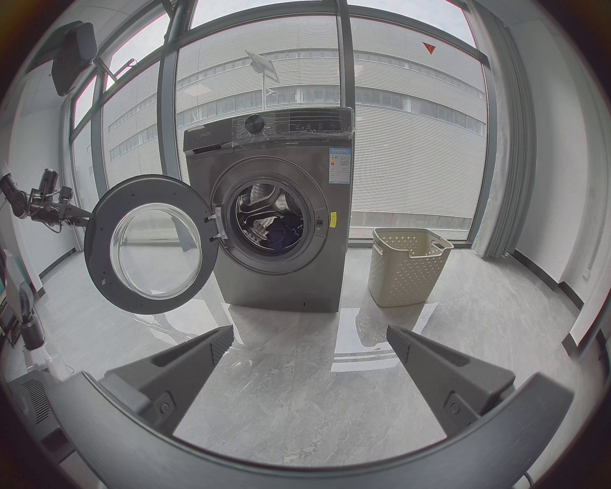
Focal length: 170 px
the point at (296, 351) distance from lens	59.4 cm
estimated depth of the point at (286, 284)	69.5 cm
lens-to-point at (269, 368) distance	52.5 cm
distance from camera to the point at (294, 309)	76.7 cm
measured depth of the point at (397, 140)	99.7 cm
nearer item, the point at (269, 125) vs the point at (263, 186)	The point at (269, 125)
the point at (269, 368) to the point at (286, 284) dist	34.9 cm
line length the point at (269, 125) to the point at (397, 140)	104.8 cm
